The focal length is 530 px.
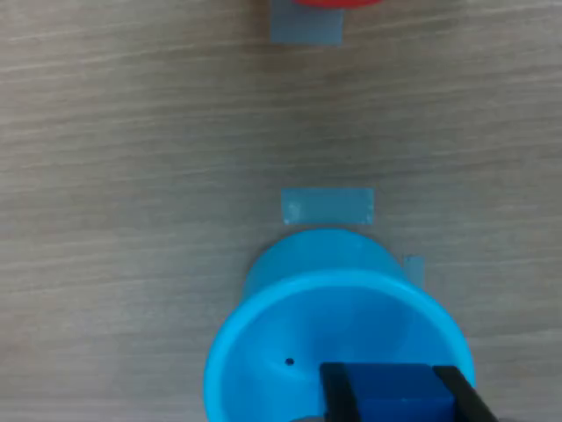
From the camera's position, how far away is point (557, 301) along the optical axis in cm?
26.9

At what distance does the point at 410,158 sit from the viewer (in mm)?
249

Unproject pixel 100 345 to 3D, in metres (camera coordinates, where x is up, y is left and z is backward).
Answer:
(-0.069, 0.093, -0.279)

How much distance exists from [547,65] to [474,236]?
82 mm

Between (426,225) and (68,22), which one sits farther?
(426,225)

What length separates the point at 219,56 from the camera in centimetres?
23.7

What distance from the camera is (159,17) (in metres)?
0.233

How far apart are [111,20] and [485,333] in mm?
232

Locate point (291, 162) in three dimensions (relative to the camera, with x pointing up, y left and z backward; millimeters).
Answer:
(24, -5, -250)

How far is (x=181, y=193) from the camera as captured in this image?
0.255 meters

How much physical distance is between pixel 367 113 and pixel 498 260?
0.097 m

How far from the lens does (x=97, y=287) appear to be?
0.270m

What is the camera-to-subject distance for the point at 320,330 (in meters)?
0.270

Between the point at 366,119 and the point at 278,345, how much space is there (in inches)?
4.73

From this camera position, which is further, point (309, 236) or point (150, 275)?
point (150, 275)

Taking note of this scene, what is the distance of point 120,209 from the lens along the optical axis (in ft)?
0.847

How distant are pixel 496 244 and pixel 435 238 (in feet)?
0.096

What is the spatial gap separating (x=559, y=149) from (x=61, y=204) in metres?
0.233

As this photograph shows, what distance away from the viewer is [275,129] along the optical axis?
24.6 centimetres

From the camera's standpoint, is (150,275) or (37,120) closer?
(37,120)

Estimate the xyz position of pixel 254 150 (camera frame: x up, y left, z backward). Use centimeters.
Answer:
(2.9, 1.2, -24.9)
